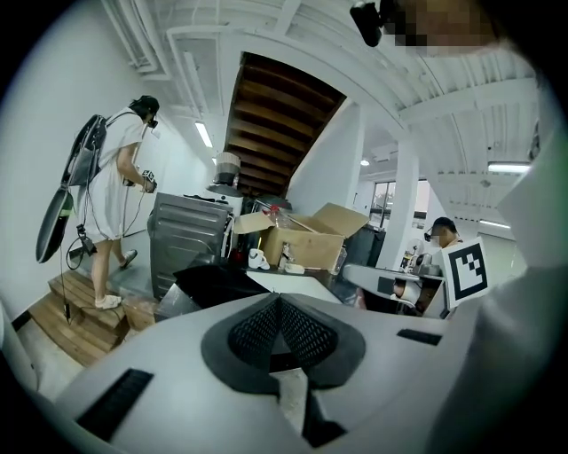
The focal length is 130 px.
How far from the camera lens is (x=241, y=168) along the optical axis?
2402mm

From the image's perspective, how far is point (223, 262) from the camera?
674 millimetres

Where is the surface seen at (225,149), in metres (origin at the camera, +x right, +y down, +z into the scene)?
(-0.935, -1.271, 1.947)

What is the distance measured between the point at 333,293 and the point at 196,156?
181.69 inches

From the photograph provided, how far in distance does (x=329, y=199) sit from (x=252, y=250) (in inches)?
44.65

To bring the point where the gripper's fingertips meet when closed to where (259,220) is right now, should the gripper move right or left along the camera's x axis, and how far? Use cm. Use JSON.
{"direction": "left", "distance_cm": 17.2}

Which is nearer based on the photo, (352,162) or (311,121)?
(352,162)

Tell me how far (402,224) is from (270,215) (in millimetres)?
1613

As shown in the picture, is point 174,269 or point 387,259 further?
point 387,259

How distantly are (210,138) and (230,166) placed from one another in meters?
1.98

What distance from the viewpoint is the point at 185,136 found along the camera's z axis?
7.902ft

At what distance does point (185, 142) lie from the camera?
2.53 metres

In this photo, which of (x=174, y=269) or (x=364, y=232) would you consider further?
(x=364, y=232)

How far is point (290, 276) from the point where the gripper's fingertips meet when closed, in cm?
70.5

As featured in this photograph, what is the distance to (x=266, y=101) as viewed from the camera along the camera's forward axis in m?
1.36

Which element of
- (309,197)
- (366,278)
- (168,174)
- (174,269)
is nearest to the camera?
(366,278)

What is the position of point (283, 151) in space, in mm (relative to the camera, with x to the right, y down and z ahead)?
(21, -1289, 2127)

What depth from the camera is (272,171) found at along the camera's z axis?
2481 mm

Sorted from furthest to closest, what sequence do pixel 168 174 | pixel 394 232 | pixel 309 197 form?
pixel 168 174, pixel 309 197, pixel 394 232

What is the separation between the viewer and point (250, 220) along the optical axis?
0.98m

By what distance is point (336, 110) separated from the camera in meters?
1.34

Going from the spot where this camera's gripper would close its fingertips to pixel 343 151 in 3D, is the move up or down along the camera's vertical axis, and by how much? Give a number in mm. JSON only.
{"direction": "up", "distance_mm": 933}

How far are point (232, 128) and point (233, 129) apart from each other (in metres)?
0.03

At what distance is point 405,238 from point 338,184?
1109mm

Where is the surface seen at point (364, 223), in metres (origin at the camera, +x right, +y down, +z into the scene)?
(0.639, -0.015, 0.949)

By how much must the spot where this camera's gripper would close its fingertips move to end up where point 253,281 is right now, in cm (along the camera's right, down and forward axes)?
(-11.4, 15.1, 35.1)

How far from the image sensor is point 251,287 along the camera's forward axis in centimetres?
42.0
